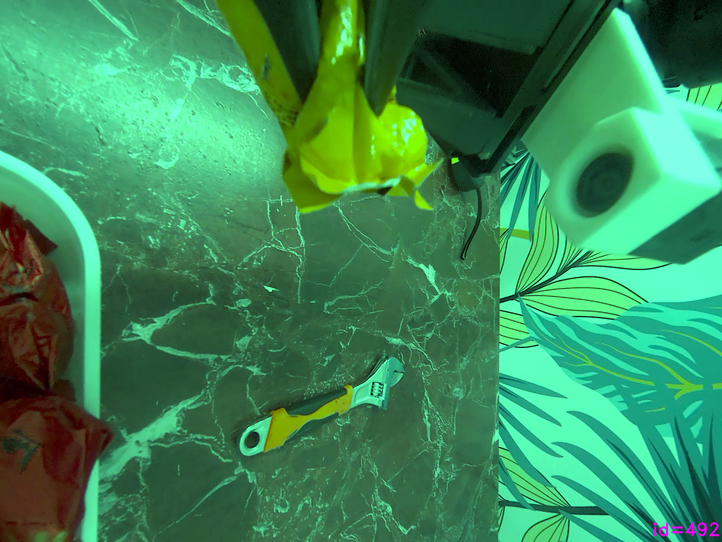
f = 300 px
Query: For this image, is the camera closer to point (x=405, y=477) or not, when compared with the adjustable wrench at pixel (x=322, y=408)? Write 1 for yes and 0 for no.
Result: 0
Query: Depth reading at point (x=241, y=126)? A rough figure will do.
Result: 27 centimetres
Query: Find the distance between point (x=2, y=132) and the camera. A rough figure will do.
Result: 17 centimetres
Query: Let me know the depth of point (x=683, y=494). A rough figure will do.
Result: 44 centimetres
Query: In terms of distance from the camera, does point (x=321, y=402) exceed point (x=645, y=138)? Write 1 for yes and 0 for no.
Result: 1
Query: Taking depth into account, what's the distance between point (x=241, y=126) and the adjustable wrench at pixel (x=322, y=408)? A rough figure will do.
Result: 25 centimetres
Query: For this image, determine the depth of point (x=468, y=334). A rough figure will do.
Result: 51 centimetres
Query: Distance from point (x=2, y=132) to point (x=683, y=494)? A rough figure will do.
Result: 81 centimetres
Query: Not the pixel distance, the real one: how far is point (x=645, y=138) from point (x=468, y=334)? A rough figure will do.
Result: 45 centimetres
